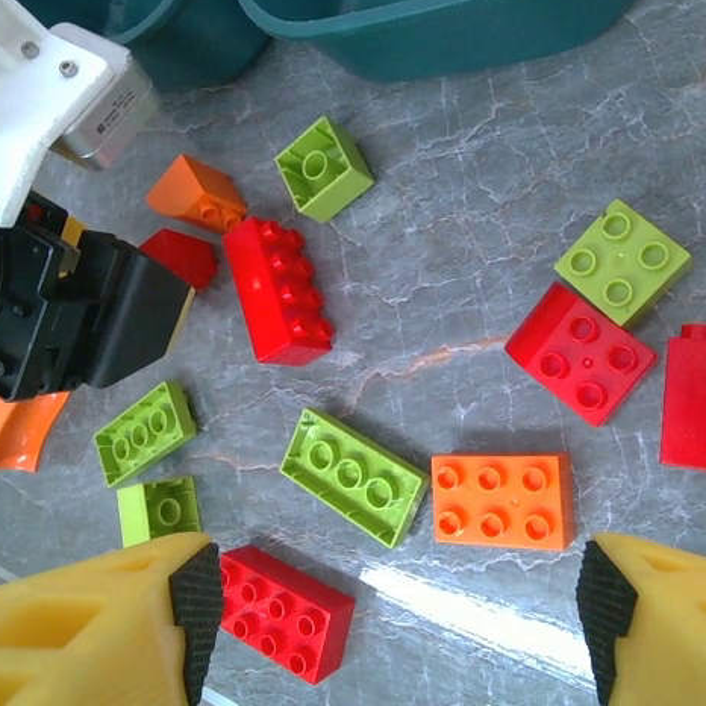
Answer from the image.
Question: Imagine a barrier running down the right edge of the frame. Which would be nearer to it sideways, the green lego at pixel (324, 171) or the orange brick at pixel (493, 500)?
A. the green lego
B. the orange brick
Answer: B

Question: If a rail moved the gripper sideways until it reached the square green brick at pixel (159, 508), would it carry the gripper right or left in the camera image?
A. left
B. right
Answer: A

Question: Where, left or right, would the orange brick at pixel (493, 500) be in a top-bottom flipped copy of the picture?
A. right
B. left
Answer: A

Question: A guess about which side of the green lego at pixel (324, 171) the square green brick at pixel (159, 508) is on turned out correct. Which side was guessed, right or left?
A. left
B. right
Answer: A

